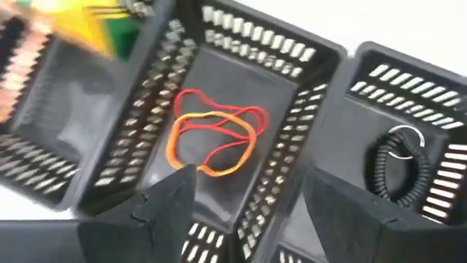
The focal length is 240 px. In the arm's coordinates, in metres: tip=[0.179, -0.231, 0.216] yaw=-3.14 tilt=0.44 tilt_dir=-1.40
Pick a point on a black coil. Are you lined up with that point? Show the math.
Black coil: at (398, 139)
Spot straight below the gripper: (252, 164)
Gap right in the picture ≈ 0.104 m
Gap up in the picture ≈ 0.019 m
Picture right, in the arm's axes = (cos(yaw), sin(yaw)) = (cos(-3.14), sin(-3.14)) = (-1.000, -0.002)
Picture up, in the arm's axes = (-sin(yaw), cos(yaw)) = (0.002, -1.000)
Move = gap right × picture right + gap up × picture up = 0.104 × (-1.000, -0.002) + 0.019 × (0.002, -1.000) = (-0.104, -0.019) m
Goal = tip + move = (0.179, -0.231) + (-0.104, -0.019) = (0.075, -0.250) m
Length of the move = √((-0.104)² + (-0.019)²) = 0.106 m
Lined up (within 0.02 m)? 0.106 ≥ 0.02, so no
